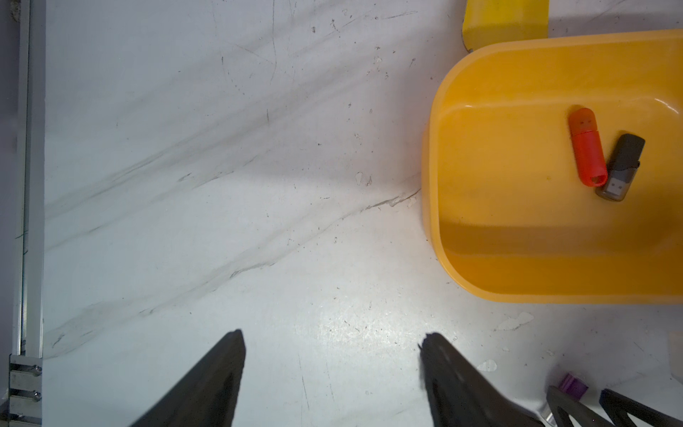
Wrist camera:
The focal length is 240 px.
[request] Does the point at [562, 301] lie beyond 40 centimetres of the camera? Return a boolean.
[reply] false
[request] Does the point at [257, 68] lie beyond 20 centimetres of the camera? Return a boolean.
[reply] true
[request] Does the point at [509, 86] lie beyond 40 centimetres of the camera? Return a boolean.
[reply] false
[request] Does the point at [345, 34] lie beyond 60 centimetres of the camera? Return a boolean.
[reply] false
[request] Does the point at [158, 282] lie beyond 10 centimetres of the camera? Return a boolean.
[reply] true
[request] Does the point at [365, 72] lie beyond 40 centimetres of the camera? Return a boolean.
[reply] false
